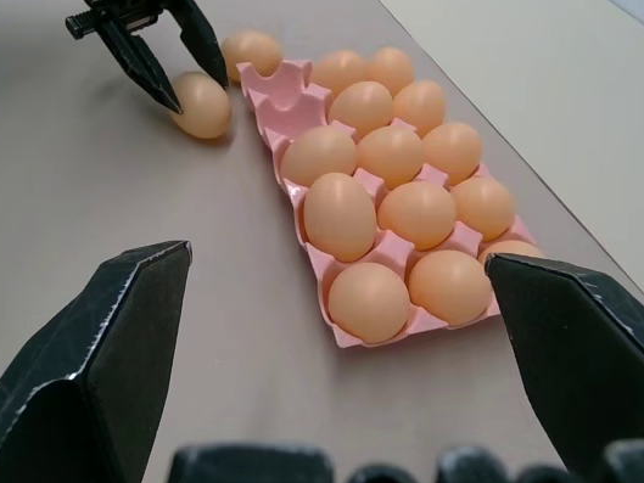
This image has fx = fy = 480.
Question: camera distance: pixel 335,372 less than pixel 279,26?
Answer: Yes.

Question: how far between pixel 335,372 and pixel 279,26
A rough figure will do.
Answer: They're about 33 cm apart.

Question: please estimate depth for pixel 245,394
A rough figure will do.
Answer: Approximately 22 cm.

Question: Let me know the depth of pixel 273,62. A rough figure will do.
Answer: 37 cm.

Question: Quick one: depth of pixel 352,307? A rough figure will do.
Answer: The depth is 22 cm.

